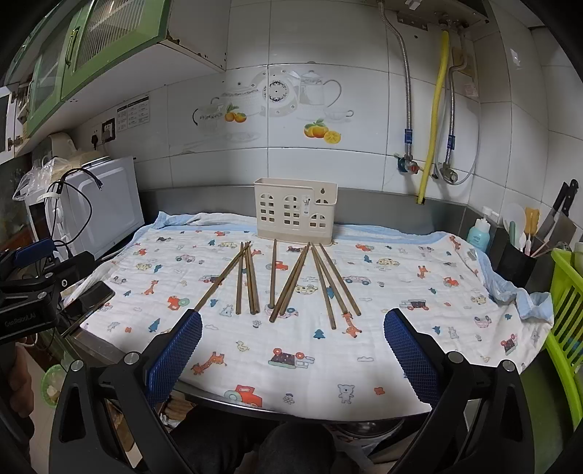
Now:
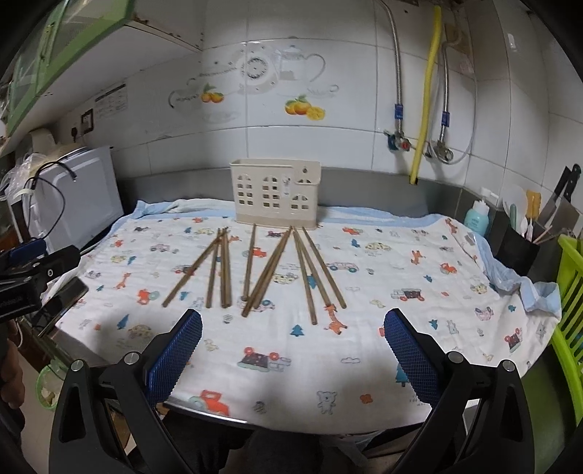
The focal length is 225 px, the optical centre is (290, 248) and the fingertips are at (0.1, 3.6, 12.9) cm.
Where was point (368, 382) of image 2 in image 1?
[380, 377]
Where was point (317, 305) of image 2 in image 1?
[335, 313]
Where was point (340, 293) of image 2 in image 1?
[355, 303]
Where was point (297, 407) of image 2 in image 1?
[321, 398]
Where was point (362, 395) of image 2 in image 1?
[375, 387]
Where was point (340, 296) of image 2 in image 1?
[355, 305]
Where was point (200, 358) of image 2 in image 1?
[232, 357]
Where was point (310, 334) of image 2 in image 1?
[330, 337]
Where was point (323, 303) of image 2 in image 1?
[340, 311]
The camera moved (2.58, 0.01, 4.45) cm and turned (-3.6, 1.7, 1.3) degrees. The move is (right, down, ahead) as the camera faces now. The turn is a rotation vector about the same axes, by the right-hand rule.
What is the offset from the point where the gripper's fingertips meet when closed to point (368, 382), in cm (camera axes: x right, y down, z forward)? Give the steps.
Match in image 1: (380, 377)
Lens distortion: too large to triangulate
Estimated depth ≈ 20.3 cm
Right of the camera ≈ 8.4 cm
Down from the camera ≈ 14.7 cm
From the fingertips = (right, down, depth) − fingertips = (8.4, 14.7, 20.3) − (0.1, 3.6, 12.9) = (8.3, 11.1, 7.4) cm
If I closed now, would that point be between the fingertips? no
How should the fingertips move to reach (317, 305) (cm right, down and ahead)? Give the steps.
Match in image 1: (335, 313)
Lens distortion: too large to triangulate
Estimated depth ≈ 30.8 cm
Right of the camera ≈ 3.7 cm
Down from the camera ≈ 8.1 cm
From the fingertips = (right, down, depth) − fingertips = (3.7, 8.1, 30.8) − (0.1, 3.6, 12.9) = (3.6, 4.5, 17.9) cm
If I closed now, would that point be between the fingertips? no
